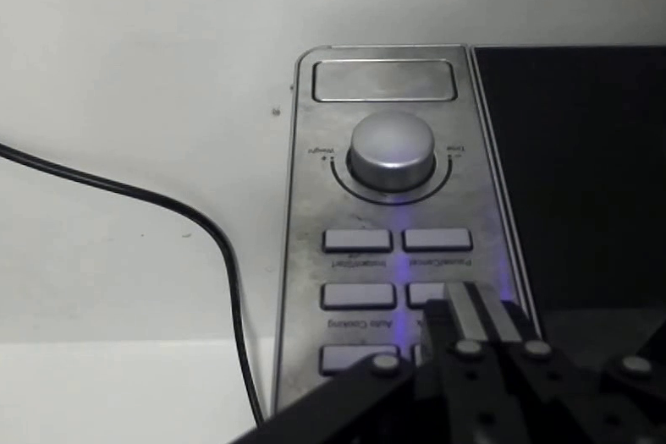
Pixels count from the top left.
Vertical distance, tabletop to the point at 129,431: 8 centimeters
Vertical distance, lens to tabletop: 24 centimeters
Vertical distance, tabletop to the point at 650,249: 13 centimeters
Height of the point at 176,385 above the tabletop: 4 centimeters
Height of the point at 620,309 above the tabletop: 15 centimeters
